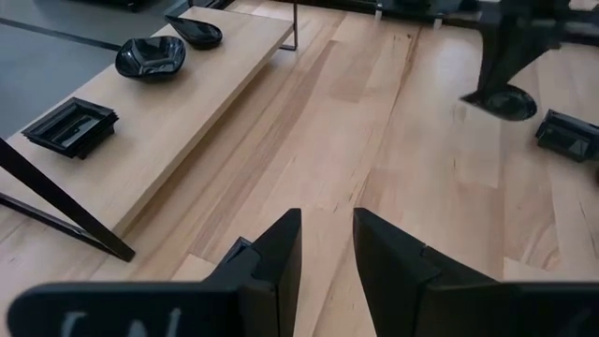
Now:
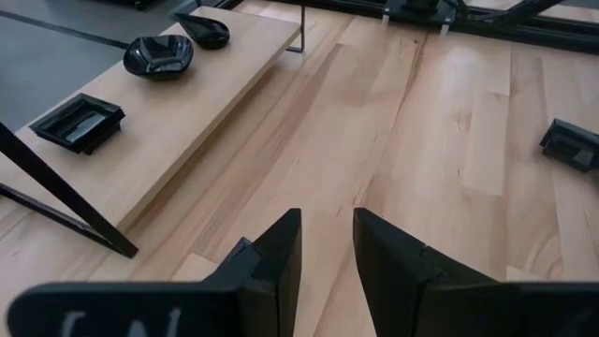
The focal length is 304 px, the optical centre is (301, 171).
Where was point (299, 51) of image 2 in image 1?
[292, 48]
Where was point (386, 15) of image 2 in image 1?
[378, 10]
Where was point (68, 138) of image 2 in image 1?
[62, 142]
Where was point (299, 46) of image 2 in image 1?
[292, 44]
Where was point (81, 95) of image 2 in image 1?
[74, 99]
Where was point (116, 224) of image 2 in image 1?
[112, 227]
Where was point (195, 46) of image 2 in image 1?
[187, 47]
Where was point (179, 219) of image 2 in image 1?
[176, 221]
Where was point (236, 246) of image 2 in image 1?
[234, 246]
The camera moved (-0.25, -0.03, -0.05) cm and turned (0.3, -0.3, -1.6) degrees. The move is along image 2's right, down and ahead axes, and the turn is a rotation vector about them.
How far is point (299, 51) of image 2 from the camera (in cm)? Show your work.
Match in image 1: (292, 48)
Lens distortion: small
Corrected for the turn = (292, 48) rotated by (-0.3, 0.3, 1.6) degrees = (297, 50)
Disparity in x = 297 - 299 = -2 px, too small to triangulate
Estimated depth ≈ 51.2 cm
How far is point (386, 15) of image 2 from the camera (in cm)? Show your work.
Match in image 1: (378, 10)
Lens distortion: small
Corrected for the turn = (378, 10) rotated by (-0.3, 0.3, 1.6) degrees = (384, 14)
Disparity in x = 384 - 386 = -2 px, too small to triangulate
Estimated depth ≈ 56.1 cm
